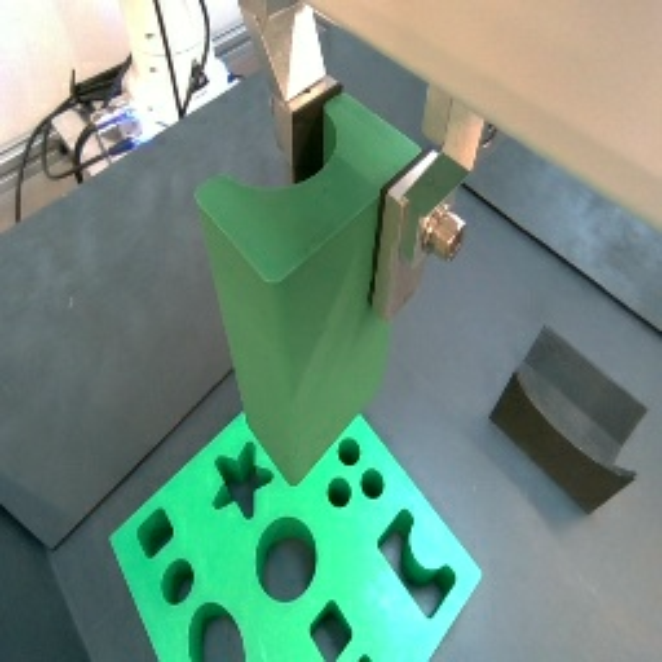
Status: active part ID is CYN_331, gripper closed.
- I need the actual distance from the green board at [161, 590] to the spot at [215, 399], not the on-screen one. Use centimetres. Digits only.
= 16.9
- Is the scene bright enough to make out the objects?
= Yes, the scene is well lit and the main objects are easy to make out.
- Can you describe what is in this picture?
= A metal gripper holds a green block with a curved notch above a bright green board with variously shaped holes, while a dark block with a curved face lies on the grey surface to the right.
- Based on this photo, what's the distance between the spot at [402, 81] and the spot at [365, 433] (centimetres)? Digits only.
= 44.2
- Of the green board at [161, 590] and the spot at [402, 81], which one is farther from the camera?
= spot at [402, 81]
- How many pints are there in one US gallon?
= Eight pints
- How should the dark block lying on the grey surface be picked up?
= Grip it gently across two opposite flat sides rather than by its curved face or thin edge.
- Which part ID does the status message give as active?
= The active part ID is CYN_331.
